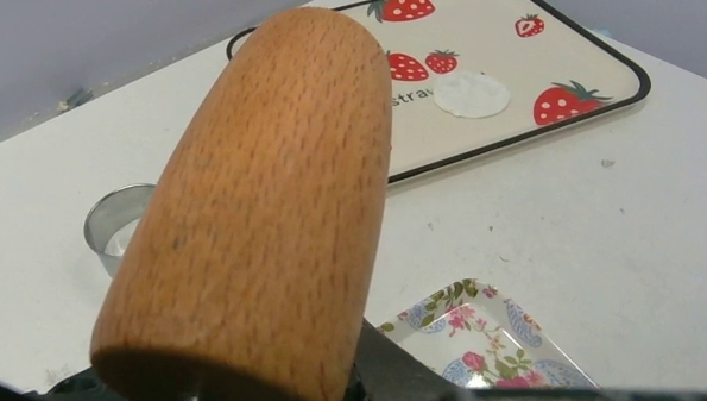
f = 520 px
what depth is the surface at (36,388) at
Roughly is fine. 30 centimetres
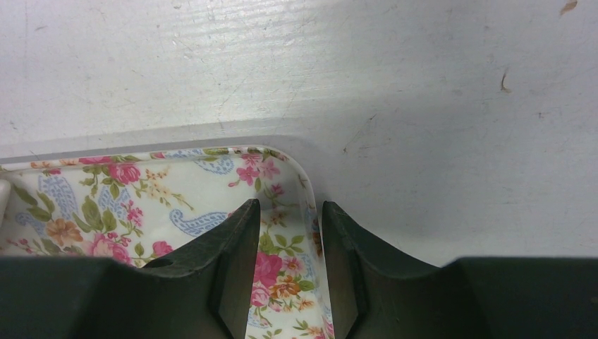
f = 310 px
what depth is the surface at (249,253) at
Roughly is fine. 12 centimetres
